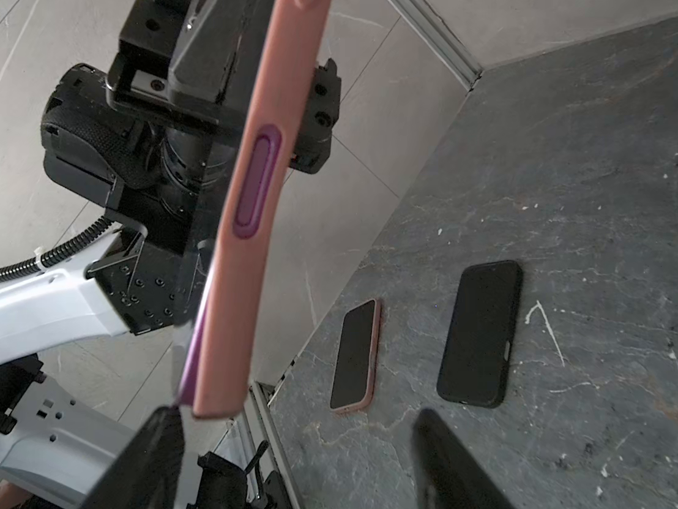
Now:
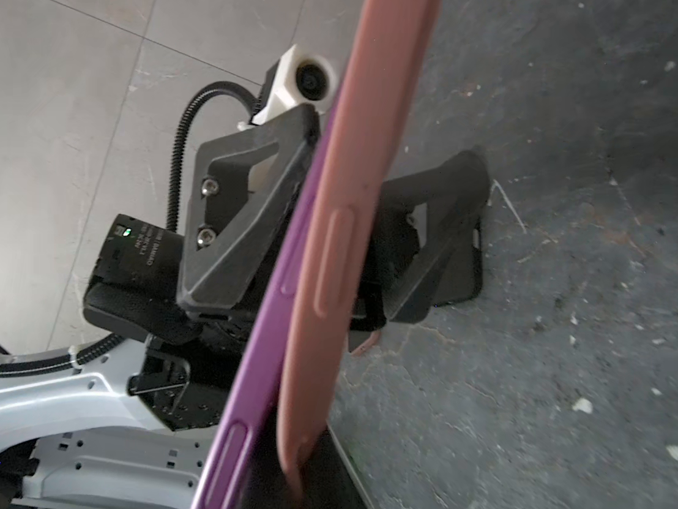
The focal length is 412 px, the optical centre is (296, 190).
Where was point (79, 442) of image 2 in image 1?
[58, 414]
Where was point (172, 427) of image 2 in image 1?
moved
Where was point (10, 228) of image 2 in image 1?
[26, 160]
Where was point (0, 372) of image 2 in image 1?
moved
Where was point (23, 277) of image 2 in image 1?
[21, 213]
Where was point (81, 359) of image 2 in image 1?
moved
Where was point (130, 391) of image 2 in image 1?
moved
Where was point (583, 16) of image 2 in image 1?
[666, 186]
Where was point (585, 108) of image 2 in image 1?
[653, 272]
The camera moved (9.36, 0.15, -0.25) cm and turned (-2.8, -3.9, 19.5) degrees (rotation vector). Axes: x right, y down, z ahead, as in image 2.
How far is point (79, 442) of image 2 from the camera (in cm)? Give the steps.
In image 1: (58, 414)
Lens distortion: small, but non-square pixels can throw off triangulation
Estimated depth ≈ 40.1 cm
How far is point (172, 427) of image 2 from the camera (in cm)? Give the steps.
In image 1: it moved, so can't triangulate
Estimated depth ≈ 29.2 cm
